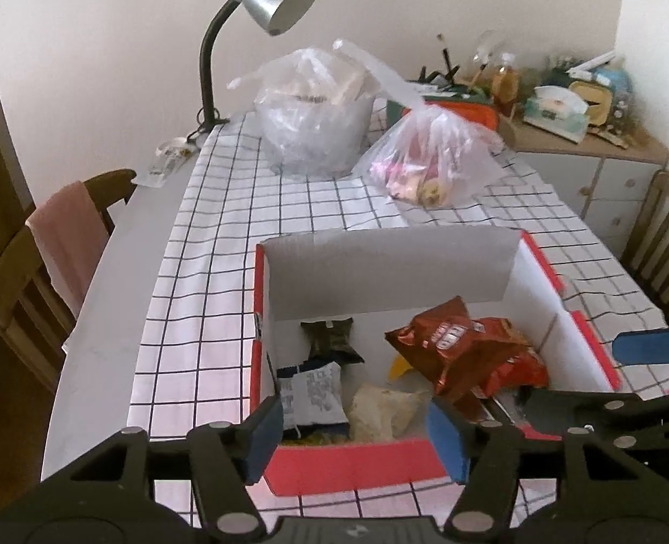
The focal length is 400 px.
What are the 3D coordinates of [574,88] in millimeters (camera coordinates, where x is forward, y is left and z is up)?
(877, -646, 526)

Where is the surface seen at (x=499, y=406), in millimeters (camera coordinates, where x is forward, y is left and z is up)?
(330, -151, -121)

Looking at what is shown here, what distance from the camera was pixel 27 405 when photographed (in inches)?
49.36

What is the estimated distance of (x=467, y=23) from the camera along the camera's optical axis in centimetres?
88.9

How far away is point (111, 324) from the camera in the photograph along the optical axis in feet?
1.463

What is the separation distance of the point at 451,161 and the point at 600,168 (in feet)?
1.923

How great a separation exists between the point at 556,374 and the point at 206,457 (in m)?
0.361

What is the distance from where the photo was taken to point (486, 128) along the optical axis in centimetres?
58.8

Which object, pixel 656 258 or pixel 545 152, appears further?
pixel 656 258

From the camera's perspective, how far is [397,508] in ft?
0.926

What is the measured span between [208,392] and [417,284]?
9.75 inches

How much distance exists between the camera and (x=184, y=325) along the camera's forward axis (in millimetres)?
439

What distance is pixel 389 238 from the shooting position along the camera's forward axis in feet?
1.285

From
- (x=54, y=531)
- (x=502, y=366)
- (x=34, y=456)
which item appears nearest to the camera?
(x=54, y=531)

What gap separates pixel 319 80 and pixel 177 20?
0.478 meters

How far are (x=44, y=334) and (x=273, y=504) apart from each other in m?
0.627

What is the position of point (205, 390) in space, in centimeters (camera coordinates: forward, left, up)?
(37.4, 13.0, -11.6)

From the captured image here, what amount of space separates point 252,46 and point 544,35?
2.700 ft

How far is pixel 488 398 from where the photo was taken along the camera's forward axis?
0.334 meters

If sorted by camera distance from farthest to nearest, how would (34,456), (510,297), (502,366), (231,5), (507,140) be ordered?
(34,456) → (507,140) → (231,5) → (510,297) → (502,366)

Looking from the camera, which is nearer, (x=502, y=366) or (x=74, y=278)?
(x=502, y=366)

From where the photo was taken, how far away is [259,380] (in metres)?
0.266

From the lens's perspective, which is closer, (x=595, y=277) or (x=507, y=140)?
(x=595, y=277)
